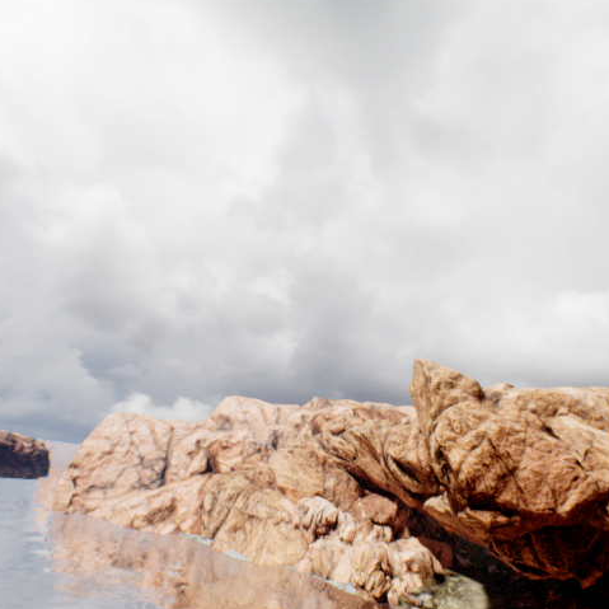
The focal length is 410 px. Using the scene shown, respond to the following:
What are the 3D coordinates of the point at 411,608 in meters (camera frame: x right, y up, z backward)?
(19.80, -56.20, -74.49)

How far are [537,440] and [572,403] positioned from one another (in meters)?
16.4

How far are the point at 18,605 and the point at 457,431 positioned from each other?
6560 cm

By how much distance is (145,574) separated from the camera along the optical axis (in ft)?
241

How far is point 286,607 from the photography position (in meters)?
67.3

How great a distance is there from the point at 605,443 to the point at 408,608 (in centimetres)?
4567

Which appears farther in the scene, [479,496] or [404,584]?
[404,584]

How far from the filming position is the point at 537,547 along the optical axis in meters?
62.2

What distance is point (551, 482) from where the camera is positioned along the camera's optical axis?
56.4 meters

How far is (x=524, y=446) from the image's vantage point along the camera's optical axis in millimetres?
59555

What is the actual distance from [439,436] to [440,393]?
9.49 meters

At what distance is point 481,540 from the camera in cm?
7823

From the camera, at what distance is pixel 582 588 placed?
209ft

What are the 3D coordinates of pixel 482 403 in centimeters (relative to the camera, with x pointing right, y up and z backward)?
(3234, -1841, -7252)

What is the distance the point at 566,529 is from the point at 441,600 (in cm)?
2985

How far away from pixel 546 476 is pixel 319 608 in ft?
141

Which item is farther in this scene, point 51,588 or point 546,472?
point 51,588

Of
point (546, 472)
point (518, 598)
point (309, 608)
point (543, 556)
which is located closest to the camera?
point (546, 472)

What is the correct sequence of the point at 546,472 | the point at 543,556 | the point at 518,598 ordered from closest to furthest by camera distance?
the point at 546,472, the point at 543,556, the point at 518,598

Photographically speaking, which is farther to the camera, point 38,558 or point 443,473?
point 38,558

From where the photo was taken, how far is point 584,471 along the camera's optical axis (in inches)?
2308

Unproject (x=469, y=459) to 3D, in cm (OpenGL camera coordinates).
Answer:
(2506, -2377, -6064)

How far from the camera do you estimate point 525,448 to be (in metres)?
59.5
